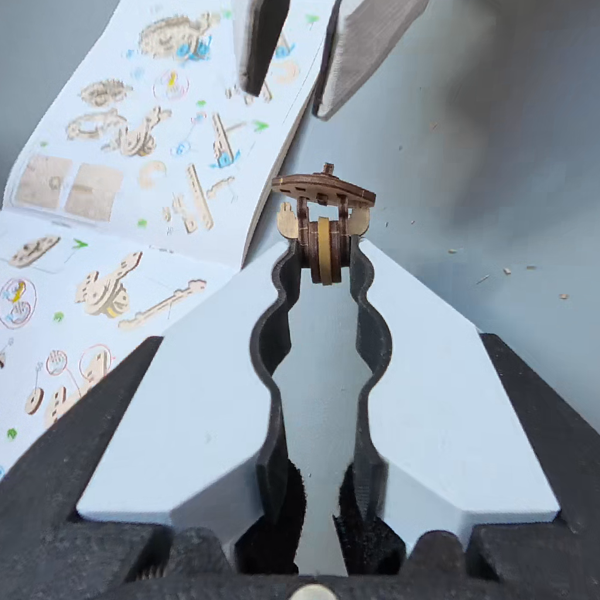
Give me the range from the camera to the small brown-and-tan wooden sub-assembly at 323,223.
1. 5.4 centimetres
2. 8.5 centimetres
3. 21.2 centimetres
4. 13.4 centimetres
4
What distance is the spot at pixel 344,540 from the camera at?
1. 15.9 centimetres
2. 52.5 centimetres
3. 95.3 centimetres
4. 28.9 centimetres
1
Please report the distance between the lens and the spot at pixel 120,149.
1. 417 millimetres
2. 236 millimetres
2
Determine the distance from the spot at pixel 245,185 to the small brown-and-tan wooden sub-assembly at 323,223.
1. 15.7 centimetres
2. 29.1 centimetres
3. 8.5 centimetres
3
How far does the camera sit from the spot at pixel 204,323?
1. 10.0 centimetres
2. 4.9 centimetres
1
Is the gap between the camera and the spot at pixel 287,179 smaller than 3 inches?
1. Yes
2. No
2
